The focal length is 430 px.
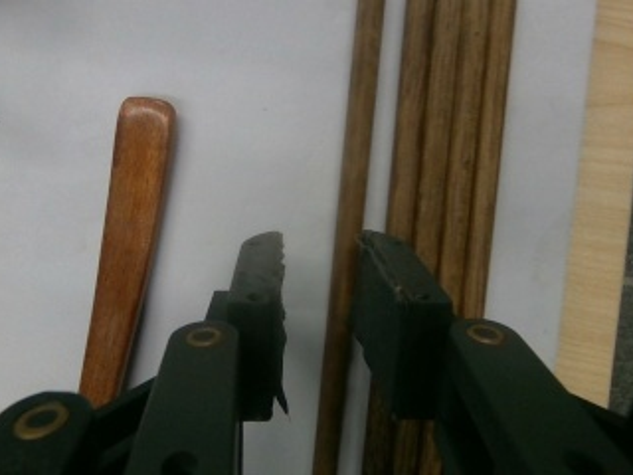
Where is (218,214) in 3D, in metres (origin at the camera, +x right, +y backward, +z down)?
(-0.027, -0.118, -0.006)

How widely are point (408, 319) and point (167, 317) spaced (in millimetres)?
71

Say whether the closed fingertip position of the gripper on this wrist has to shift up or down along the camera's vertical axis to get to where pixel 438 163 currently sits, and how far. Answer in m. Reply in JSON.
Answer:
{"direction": "up", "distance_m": 0.026}

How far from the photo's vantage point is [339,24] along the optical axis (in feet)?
0.41

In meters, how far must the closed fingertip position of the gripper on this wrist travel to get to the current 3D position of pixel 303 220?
0.01

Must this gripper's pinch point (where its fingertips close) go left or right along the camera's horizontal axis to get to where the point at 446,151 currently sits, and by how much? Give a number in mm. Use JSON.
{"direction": "right", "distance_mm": 33}

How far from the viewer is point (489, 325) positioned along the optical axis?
7.3 cm

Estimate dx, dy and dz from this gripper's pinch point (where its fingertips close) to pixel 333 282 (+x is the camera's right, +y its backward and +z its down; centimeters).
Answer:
(0.4, -0.3, 0.5)

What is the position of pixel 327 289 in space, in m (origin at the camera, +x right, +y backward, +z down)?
(0.003, -0.117, 0.014)

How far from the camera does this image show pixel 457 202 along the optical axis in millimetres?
112

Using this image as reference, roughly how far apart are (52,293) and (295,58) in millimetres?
96

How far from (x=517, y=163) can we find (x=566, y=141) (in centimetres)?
1.5

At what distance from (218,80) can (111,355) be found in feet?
0.27

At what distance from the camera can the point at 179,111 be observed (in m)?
0.12

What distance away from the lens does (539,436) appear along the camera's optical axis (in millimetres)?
50

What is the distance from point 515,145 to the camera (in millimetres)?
121

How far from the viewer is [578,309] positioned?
13.5cm

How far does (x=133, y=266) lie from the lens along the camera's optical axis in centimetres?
11.1

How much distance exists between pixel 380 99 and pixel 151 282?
8.1 cm

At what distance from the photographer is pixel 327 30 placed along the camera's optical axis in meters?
0.12

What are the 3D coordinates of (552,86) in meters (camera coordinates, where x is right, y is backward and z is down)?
(0.064, -0.123, -0.041)

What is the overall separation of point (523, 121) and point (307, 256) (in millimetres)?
69
